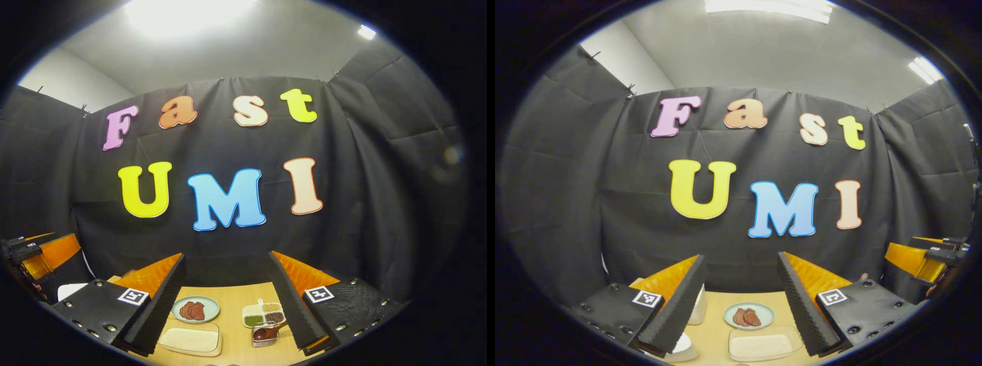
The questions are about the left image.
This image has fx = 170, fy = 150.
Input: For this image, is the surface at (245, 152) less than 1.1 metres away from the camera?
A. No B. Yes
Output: B.
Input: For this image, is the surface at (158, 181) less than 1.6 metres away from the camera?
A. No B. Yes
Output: B.
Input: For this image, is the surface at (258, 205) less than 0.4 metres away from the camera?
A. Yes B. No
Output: B.
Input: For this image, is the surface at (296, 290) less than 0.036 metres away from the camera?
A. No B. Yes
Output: A.
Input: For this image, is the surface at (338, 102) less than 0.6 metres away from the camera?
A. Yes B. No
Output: B.
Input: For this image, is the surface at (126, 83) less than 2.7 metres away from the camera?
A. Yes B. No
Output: A.
